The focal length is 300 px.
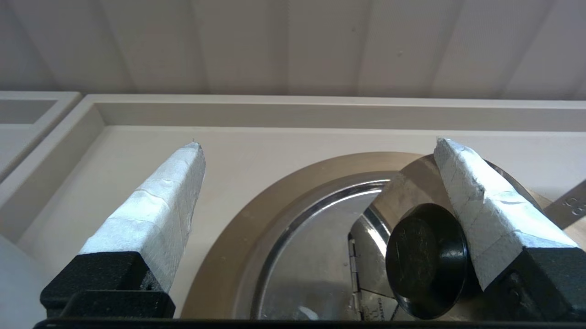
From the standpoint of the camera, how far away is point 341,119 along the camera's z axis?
1.032 ft

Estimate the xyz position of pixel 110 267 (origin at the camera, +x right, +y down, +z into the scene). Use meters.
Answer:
(-0.037, 0.020, 0.059)

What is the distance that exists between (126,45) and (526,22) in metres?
0.387

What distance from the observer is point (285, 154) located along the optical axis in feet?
0.922

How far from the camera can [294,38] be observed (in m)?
0.290

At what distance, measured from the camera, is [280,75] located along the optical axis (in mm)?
316

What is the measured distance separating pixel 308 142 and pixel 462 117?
16.3cm

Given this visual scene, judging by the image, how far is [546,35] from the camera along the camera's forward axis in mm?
277

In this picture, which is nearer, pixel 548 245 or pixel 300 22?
pixel 548 245

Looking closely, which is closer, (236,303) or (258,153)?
(236,303)

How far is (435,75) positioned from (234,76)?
0.213m

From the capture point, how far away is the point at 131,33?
11.59 inches

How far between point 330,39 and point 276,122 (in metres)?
0.097

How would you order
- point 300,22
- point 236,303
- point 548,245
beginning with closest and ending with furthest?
1. point 548,245
2. point 236,303
3. point 300,22

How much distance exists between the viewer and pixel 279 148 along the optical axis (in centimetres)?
28.8

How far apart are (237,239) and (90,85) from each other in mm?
268

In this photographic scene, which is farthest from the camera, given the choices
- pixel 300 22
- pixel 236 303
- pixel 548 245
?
pixel 300 22

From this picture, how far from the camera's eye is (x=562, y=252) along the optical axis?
0.062 m

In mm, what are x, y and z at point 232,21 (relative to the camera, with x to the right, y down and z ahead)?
(-58, -141, 283)

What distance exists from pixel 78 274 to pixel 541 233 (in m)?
0.099

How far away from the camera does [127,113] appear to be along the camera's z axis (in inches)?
12.27

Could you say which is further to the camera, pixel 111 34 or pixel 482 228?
pixel 111 34

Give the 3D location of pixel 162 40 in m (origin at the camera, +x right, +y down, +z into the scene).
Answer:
(-0.132, -0.130, 0.297)
